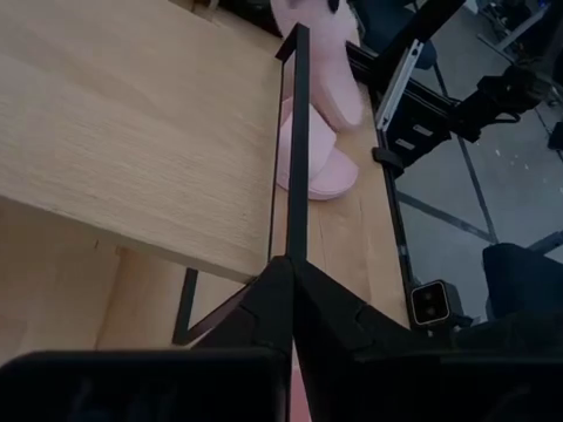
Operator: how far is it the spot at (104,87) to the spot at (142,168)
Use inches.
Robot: 2.2 inches
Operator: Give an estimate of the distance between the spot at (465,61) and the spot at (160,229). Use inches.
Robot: 166.9 inches
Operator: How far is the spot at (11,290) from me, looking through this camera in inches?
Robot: 10.1 inches
